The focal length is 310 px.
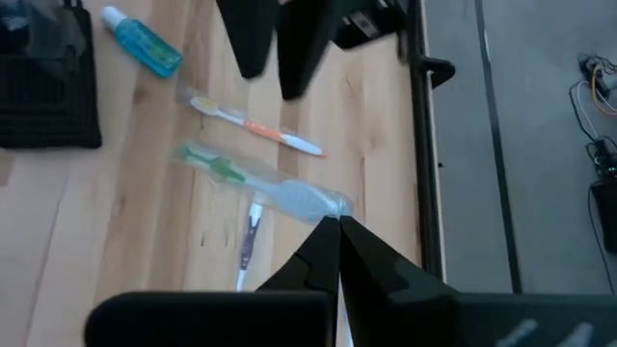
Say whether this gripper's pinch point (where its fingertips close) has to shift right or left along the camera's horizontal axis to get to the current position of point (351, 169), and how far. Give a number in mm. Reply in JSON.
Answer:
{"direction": "right", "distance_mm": 49}

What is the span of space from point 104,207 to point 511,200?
2124 mm

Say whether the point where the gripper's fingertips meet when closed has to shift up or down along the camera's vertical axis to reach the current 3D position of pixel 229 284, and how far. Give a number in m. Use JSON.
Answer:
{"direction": "down", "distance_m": 0.105}

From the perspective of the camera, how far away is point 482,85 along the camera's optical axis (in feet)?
6.682

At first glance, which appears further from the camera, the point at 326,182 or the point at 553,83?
the point at 553,83

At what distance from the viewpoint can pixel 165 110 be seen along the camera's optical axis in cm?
36.2

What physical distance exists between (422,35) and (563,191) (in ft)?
7.216

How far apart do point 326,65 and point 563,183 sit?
2.381 metres

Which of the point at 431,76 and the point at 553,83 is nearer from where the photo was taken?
the point at 431,76

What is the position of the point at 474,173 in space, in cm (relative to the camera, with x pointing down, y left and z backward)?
(-0.6, -97.2, -182.3)

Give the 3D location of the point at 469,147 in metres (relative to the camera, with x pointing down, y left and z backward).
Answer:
(-0.162, -0.963, -1.860)

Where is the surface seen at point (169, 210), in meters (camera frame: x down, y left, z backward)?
(0.039, 0.154, -0.341)

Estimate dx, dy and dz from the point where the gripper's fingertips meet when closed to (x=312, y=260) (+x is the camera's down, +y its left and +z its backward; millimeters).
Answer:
(1, 10, 38)

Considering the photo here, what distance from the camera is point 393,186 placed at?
0.469 metres

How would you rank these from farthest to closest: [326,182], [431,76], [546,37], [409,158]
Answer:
[546,37] → [431,76] → [409,158] → [326,182]

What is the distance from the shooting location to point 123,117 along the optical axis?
34.3 cm

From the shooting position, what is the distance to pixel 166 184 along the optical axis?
0.345 meters

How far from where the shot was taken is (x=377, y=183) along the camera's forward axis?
0.458 meters

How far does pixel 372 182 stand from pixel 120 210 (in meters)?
0.319

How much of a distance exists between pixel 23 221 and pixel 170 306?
360 mm

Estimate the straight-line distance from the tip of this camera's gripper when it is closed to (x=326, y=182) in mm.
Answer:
317

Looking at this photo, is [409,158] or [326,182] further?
[409,158]

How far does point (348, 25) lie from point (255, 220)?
0.239 m

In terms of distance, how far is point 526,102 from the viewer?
7.051 ft

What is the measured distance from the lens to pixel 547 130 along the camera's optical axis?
2.165 metres

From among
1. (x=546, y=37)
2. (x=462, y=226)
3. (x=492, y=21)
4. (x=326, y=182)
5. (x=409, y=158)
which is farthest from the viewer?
(x=546, y=37)

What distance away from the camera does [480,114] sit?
77.38 inches
